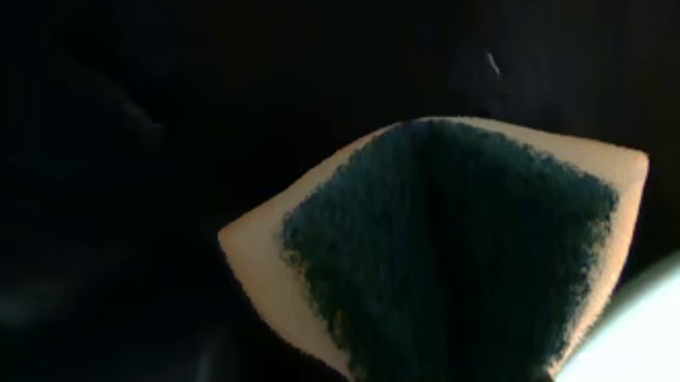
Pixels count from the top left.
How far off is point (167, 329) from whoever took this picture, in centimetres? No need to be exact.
11 centimetres
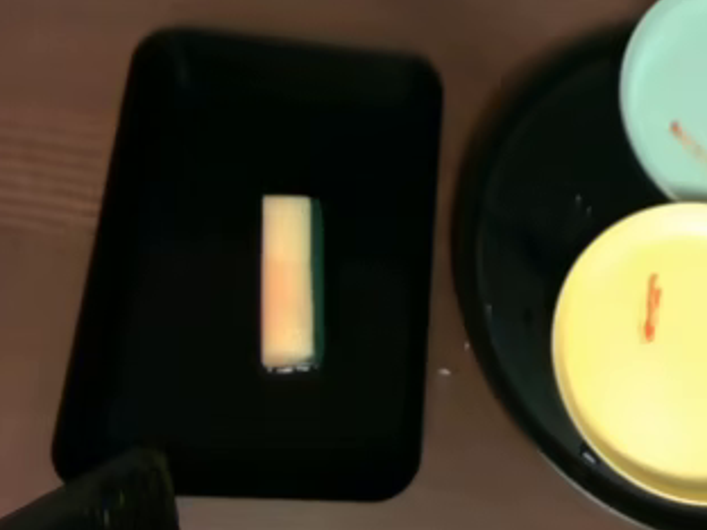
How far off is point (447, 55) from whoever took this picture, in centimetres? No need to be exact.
50 centimetres
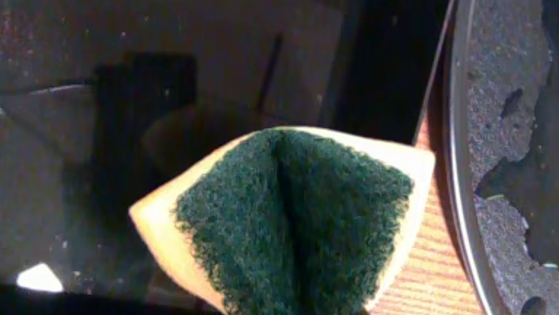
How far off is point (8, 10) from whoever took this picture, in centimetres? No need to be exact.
14 centimetres
